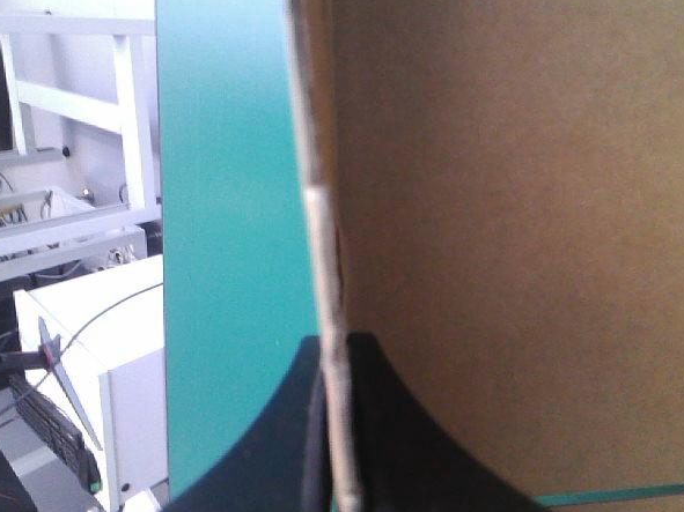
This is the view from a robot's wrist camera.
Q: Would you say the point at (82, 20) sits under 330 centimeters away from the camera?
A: Yes
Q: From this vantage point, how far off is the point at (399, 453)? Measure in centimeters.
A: Approx. 7.6 centimeters
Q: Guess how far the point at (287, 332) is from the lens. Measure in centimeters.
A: Approx. 41.5 centimeters
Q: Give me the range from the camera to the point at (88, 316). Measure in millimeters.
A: Approx. 1348 millimeters
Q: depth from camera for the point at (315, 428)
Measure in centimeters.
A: Approx. 8.3 centimeters
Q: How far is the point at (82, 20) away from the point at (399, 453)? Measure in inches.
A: Approx. 62.3 inches
